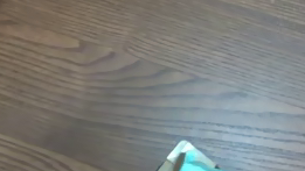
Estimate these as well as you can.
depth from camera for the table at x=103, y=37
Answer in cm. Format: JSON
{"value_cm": 41.5}
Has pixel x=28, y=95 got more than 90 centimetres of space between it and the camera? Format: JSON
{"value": false}
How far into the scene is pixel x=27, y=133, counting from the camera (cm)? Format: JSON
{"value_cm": 39.4}
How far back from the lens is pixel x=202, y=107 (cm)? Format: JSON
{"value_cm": 40.3}
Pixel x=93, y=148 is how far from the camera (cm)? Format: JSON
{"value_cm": 39.3}
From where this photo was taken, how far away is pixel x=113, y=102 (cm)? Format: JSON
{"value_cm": 40.2}
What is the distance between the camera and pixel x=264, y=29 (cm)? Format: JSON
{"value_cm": 42.0}
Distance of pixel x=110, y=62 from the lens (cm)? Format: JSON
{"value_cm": 41.0}
